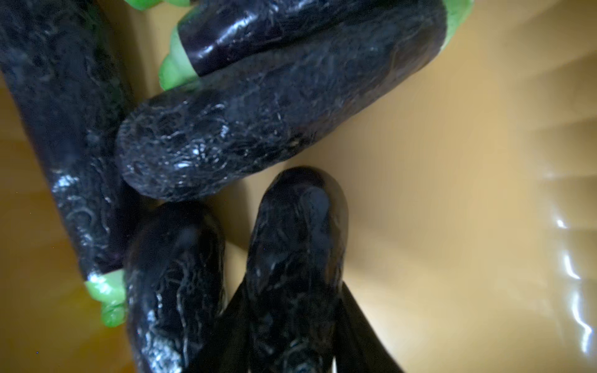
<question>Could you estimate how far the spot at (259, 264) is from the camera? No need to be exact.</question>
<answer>3 inches</answer>
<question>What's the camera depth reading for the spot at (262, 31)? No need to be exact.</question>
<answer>3 inches</answer>
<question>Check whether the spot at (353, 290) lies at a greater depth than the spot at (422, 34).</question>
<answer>Yes</answer>
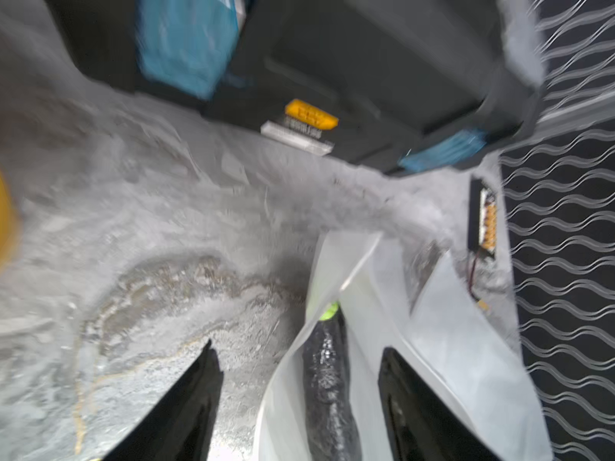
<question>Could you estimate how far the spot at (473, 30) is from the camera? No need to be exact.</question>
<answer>7 inches</answer>
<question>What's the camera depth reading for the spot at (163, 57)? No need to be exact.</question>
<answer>6 inches</answer>
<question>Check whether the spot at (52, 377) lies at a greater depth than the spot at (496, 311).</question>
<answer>No</answer>
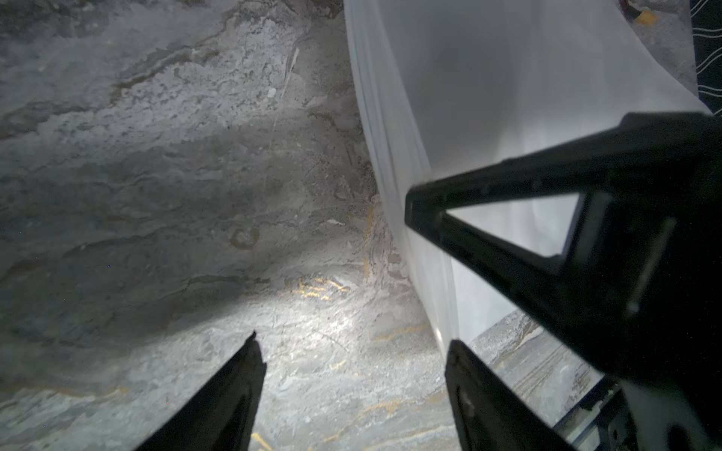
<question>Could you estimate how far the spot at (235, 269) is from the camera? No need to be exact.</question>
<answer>5 inches</answer>
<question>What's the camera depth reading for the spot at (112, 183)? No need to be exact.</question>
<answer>4 inches</answer>
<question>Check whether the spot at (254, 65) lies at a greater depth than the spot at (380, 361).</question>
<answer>No</answer>
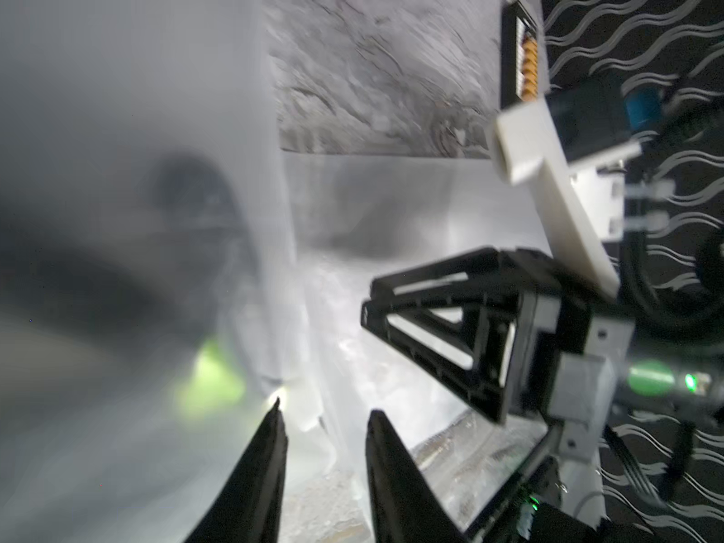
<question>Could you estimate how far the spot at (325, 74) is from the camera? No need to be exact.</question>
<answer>9 inches</answer>
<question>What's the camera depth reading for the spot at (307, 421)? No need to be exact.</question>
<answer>8 inches</answer>
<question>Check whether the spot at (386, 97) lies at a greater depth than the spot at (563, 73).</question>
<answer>No</answer>
